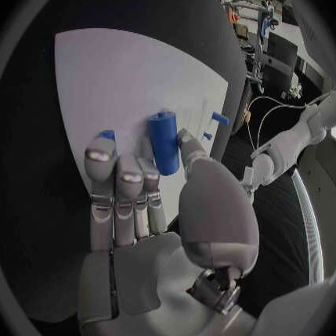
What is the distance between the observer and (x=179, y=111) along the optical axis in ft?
0.509

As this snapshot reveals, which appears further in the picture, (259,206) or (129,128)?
(259,206)

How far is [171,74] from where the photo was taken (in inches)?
4.49

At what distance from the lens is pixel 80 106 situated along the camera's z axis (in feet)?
0.203

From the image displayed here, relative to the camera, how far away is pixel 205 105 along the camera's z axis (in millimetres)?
201

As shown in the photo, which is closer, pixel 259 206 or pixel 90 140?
pixel 90 140

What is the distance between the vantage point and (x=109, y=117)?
0.087 metres

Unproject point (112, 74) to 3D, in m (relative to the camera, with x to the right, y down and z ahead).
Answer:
(-0.048, -0.065, 0.071)

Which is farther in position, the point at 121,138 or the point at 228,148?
the point at 228,148

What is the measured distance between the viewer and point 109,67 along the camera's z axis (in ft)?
0.218

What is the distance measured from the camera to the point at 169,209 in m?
0.295

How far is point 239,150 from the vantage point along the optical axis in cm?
188.4

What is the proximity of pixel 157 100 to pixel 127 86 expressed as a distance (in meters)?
0.042

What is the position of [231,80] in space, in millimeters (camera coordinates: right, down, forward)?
(225, -249, 284)

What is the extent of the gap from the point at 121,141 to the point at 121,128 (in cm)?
1.1

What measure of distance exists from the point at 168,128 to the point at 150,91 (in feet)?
0.139
